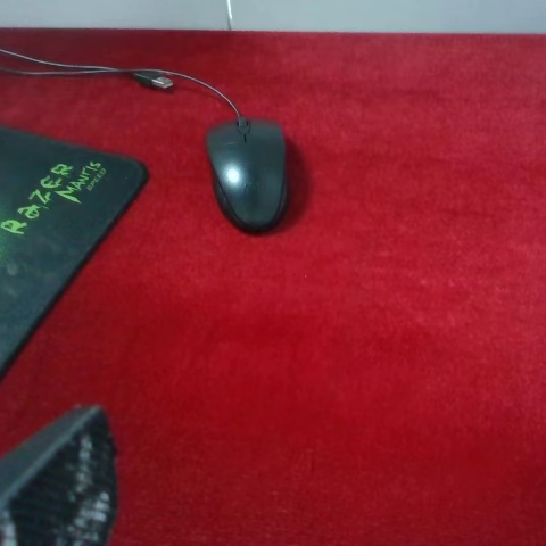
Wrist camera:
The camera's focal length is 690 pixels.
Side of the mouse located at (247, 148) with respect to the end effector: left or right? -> For the mouse located at (247, 148), it's left.
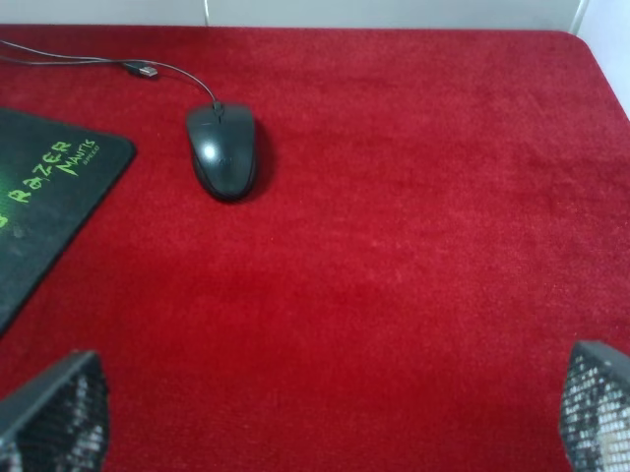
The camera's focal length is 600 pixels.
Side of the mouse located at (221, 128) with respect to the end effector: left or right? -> For the mouse located at (221, 128), it's left.
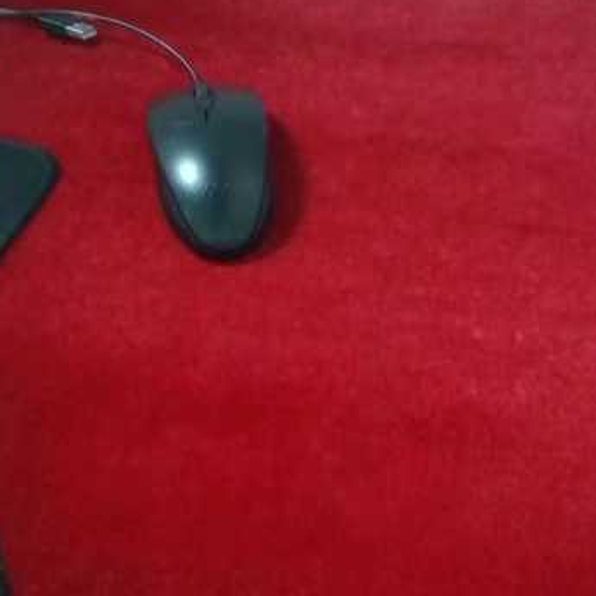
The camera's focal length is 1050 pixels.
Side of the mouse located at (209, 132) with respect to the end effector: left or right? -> For the mouse located at (209, 132), it's left.
